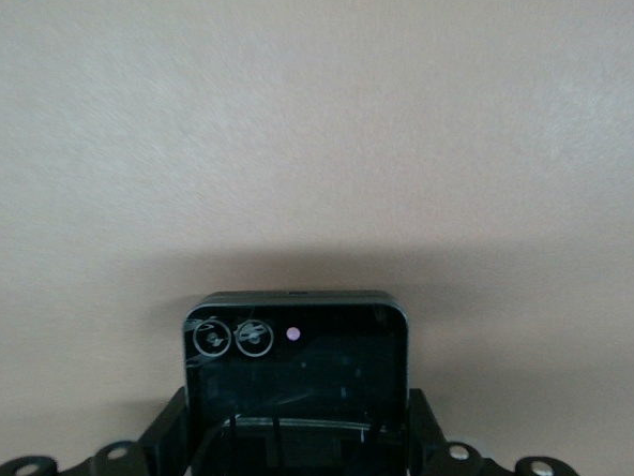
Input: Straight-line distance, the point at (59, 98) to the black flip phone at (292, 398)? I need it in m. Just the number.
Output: 0.130
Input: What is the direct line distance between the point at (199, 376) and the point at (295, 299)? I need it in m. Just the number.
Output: 0.039
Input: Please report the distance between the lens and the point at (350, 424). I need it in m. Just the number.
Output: 0.131
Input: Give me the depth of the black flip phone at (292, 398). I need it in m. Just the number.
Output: 0.131
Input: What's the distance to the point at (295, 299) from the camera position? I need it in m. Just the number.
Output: 0.131
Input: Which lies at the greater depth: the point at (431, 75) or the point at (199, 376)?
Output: point at (431, 75)
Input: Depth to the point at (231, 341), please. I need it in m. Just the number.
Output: 0.130
